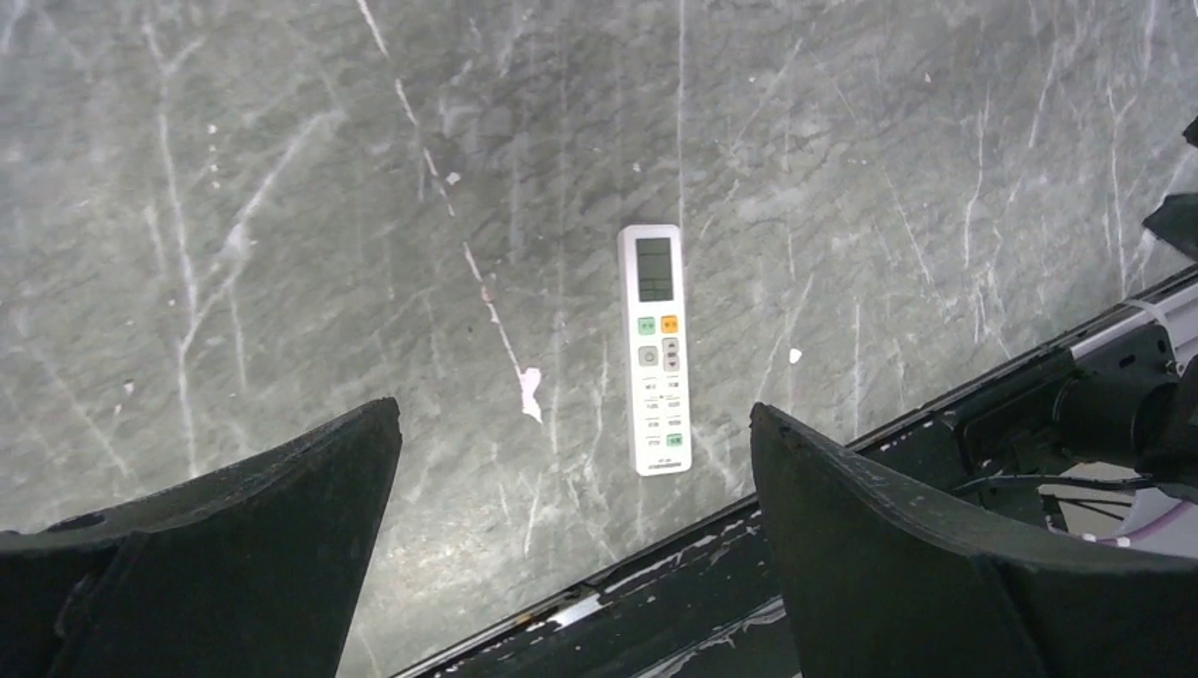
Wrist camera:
Does the slim white rectangular remote control fit in 5.6 centimeters of space side to side?
[A] Yes [B] No
-> [A] Yes
